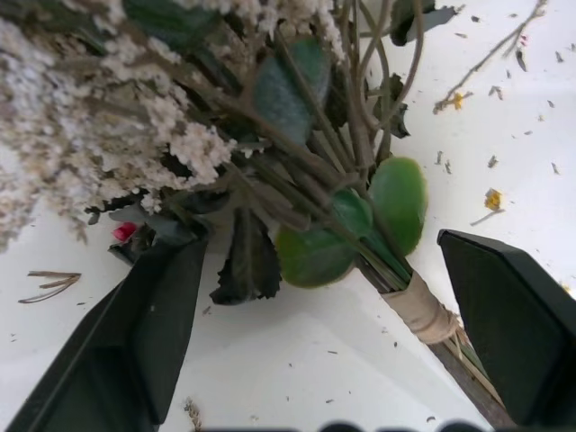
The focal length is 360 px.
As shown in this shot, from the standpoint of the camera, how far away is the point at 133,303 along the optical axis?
67mm

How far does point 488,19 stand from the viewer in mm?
125

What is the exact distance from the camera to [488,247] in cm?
8.2

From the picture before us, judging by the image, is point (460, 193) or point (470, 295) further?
point (460, 193)

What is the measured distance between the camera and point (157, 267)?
0.078m

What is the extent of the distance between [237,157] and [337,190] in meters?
0.025

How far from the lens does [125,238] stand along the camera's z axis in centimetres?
10.7

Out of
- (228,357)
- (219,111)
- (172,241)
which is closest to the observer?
(219,111)

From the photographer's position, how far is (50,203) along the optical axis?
0.065 meters

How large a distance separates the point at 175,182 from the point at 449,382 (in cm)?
12.1

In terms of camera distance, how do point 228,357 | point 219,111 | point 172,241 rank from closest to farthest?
point 219,111
point 172,241
point 228,357

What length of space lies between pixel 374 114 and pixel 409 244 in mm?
37

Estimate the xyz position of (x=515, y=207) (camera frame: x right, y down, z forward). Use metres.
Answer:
(0.084, -0.004, 0.129)

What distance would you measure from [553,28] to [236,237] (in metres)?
0.142

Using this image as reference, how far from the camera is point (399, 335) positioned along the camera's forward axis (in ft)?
0.407

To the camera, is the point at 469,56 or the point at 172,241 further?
the point at 469,56

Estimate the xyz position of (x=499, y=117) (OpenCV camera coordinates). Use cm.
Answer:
(7.7, -3.7, 12.7)

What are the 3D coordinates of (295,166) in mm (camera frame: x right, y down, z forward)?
(2, -11, 77)

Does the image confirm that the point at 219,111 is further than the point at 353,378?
No

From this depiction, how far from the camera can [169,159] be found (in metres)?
0.067

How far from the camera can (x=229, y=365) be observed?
0.114m

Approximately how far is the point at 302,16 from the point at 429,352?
0.116 metres

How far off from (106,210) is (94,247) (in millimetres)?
38
